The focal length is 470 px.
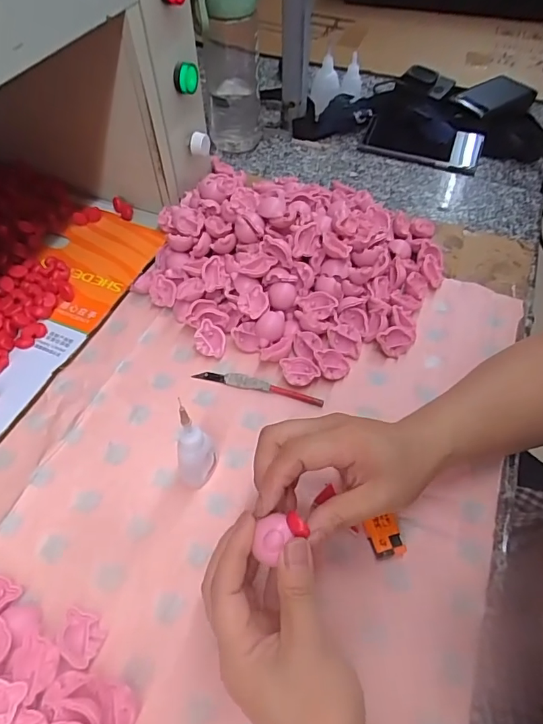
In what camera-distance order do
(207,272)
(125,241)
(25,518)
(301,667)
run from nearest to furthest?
1. (301,667)
2. (25,518)
3. (207,272)
4. (125,241)

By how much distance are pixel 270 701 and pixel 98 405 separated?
26.9 cm

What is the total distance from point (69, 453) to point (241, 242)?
254 millimetres

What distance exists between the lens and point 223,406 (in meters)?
0.41

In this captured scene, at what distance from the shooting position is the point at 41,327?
445mm

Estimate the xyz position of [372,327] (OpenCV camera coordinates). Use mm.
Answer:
(98, -33, 454)

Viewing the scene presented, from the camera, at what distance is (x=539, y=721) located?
35.2 centimetres

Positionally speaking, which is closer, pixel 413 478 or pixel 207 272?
pixel 413 478

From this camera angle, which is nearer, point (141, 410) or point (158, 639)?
point (158, 639)

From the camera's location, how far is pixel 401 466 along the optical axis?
28.5 cm

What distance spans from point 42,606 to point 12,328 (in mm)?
246

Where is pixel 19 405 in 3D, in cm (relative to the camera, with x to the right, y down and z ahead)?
(-21.5, 3.7, 40.1)

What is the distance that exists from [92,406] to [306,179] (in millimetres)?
394

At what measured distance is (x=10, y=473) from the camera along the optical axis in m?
0.38

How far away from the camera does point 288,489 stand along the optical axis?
0.885 feet

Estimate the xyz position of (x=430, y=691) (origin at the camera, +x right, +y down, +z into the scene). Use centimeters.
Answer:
(9.9, 20.6, 29.4)

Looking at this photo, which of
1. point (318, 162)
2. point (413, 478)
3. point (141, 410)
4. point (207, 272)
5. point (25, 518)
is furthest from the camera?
point (318, 162)

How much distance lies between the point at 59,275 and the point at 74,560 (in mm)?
280

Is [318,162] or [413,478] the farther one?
[318,162]

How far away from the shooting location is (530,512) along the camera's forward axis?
1.626 feet

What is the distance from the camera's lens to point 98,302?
0.47 metres

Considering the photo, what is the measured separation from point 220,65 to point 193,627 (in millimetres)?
822

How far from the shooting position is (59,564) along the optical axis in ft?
1.10
